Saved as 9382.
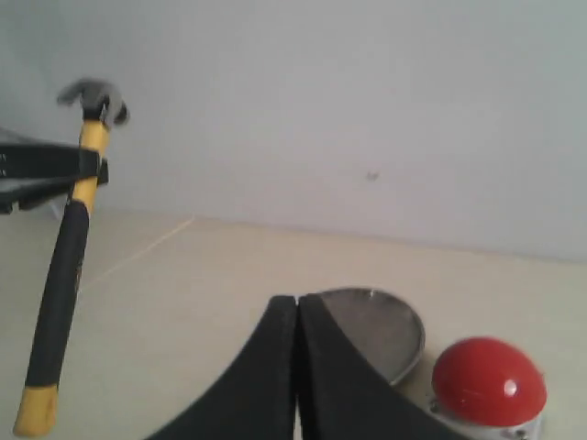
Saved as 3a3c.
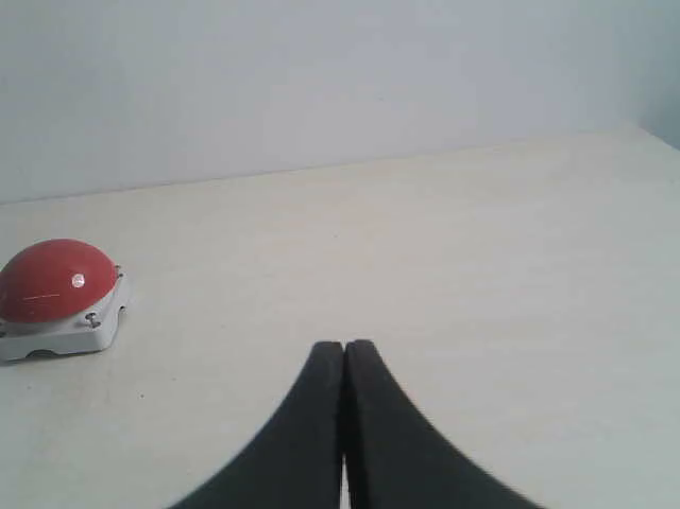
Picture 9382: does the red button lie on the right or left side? right
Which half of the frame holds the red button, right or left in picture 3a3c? left
